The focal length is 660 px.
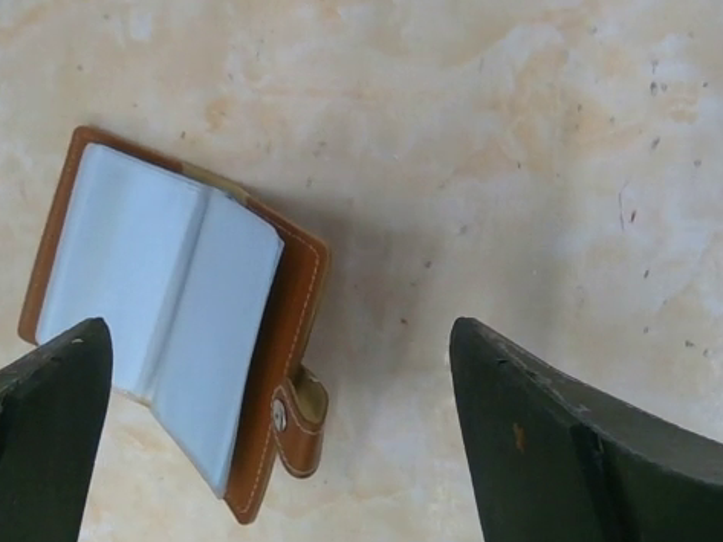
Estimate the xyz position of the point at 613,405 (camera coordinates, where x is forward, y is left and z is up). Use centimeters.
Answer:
(10.0, -3.6, -1.9)

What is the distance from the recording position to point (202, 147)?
26.7cm

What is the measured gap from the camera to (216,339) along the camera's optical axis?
0.765ft

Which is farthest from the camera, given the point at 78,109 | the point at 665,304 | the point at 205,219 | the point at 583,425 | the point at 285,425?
the point at 78,109

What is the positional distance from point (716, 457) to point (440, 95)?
0.580 ft

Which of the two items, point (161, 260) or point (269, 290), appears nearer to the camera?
point (269, 290)

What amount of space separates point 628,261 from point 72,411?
176 millimetres

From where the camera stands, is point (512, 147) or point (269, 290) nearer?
point (269, 290)

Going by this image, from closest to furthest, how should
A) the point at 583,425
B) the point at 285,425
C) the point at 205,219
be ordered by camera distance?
the point at 583,425
the point at 285,425
the point at 205,219

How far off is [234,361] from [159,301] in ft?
0.205

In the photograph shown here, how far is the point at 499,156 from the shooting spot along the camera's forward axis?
0.759 ft

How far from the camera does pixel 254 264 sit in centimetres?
21.6

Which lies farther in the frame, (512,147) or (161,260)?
(161,260)

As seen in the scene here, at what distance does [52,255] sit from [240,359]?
127 mm

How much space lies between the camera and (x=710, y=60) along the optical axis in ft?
0.688

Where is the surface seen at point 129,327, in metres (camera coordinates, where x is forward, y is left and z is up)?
(0.270, 0.098, -0.024)

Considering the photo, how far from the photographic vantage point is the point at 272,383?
0.207 meters

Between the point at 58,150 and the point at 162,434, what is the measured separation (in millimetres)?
137

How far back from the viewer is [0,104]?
11.78 inches

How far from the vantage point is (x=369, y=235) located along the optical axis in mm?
247

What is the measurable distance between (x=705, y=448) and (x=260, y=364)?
0.149 metres

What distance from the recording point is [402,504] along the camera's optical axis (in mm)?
251

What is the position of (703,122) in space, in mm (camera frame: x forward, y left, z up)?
(212, -105, 46)
